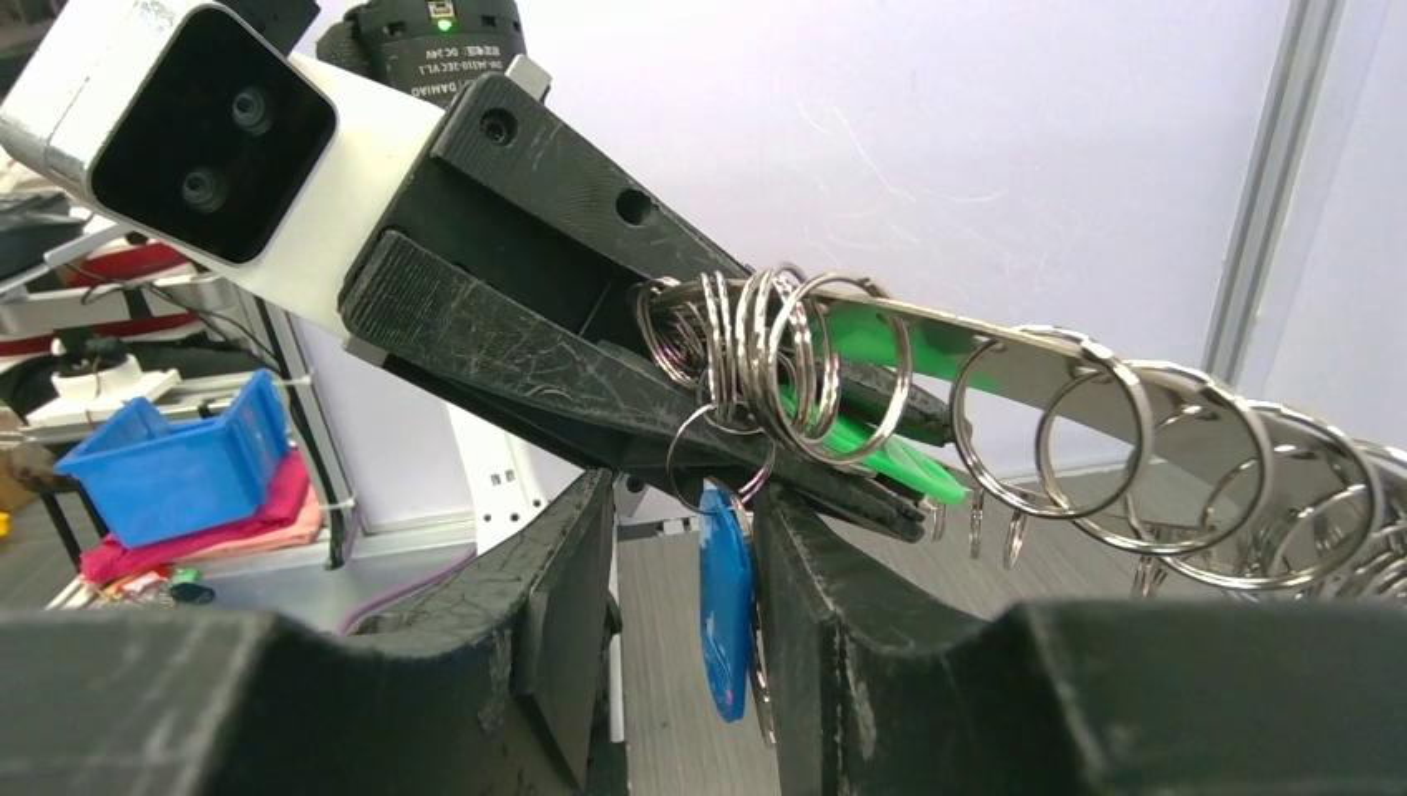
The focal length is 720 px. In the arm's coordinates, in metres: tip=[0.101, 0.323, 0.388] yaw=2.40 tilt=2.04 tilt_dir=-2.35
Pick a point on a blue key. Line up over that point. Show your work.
Blue key: pixel (722, 599)
Where the gripper would land: (680, 494)
Error right in the picture ≈ 0.008 m
Error up in the picture ≈ -0.028 m
Picture right, in the arm's axes = (cos(yaw), sin(yaw)) = (cos(2.40), sin(2.40)) = (-0.737, 0.675)
Picture up, in the arm's axes = (-sin(yaw), cos(yaw)) = (-0.675, -0.737)
Move = error right · picture right + error up · picture up = 0.008 · (-0.737, 0.675) + (-0.028) · (-0.675, -0.737) = (0.013, 0.026) m
Goal = tip + move = (0.101, 0.323) + (0.013, 0.026) = (0.114, 0.349) m
Distance to move = √(0.013² + 0.026²) = 0.029 m
Lined up before the move (within 0.02 m)? 0.029 ≥ 0.02, so no
